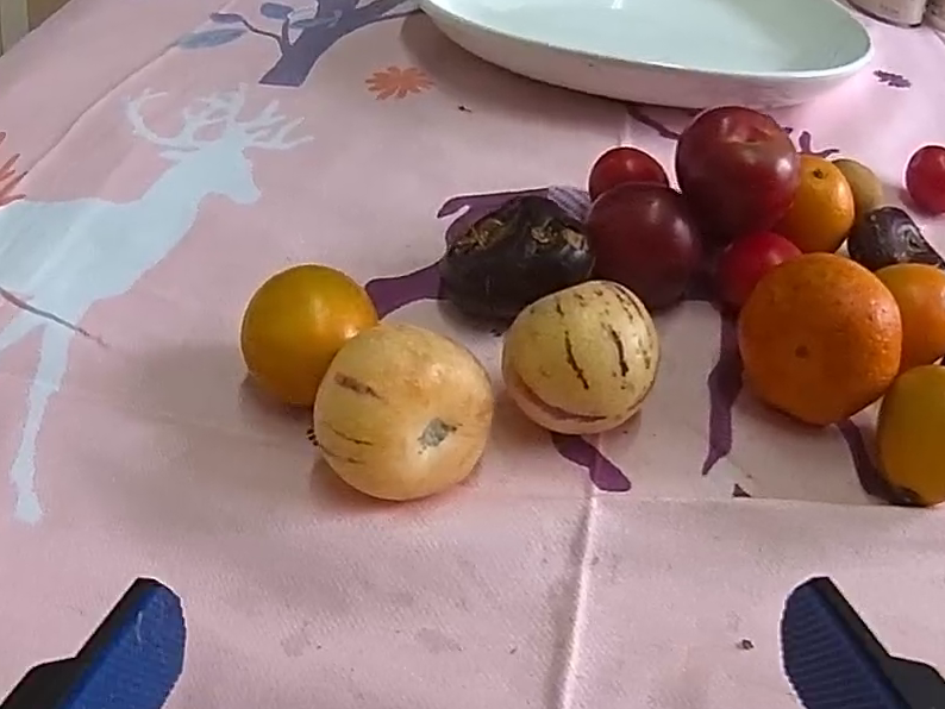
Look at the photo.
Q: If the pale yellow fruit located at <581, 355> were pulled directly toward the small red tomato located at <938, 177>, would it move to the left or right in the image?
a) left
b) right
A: b) right
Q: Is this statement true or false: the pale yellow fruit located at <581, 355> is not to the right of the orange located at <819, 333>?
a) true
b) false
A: a) true
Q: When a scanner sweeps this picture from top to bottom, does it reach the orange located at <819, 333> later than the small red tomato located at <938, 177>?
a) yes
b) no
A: a) yes
